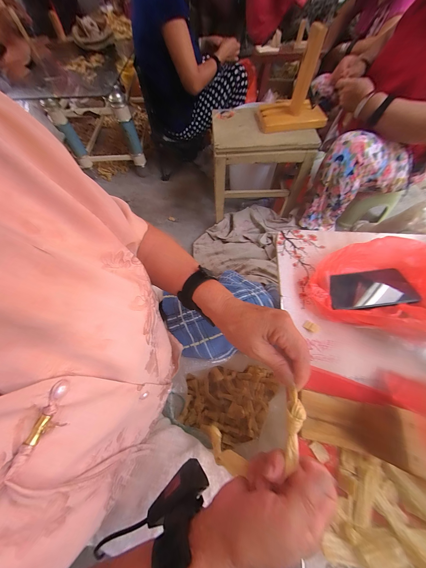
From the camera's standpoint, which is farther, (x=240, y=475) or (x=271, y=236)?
(x=271, y=236)

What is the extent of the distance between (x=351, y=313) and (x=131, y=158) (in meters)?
1.478

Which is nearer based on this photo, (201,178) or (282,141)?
(282,141)

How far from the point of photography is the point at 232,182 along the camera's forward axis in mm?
1208

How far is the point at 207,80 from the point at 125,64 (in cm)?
98.7

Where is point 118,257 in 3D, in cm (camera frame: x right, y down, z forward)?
(-10.5, -3.0, 22.1)

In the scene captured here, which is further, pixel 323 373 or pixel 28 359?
pixel 323 373

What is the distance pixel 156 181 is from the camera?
54.54 inches

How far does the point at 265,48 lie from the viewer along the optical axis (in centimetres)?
130.6

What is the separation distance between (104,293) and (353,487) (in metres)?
0.374

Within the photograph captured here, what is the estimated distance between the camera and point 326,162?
0.721 metres

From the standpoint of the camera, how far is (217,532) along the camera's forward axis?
0.169m

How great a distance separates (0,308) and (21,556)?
173mm

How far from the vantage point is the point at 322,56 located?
4.301 ft

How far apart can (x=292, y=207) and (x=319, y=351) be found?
84.1cm

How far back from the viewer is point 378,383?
0.316 m

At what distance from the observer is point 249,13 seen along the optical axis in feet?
5.433

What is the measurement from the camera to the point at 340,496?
0.252 metres

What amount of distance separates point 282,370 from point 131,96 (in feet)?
7.369

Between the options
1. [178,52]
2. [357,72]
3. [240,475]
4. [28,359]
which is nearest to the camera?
[28,359]

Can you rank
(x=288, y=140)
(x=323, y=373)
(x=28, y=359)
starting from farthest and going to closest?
(x=288, y=140) → (x=323, y=373) → (x=28, y=359)

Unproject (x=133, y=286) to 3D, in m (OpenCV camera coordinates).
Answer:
(-0.087, 0.002, 0.218)

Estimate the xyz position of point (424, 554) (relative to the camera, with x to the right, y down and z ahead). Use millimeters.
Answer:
(231, 296, 217)
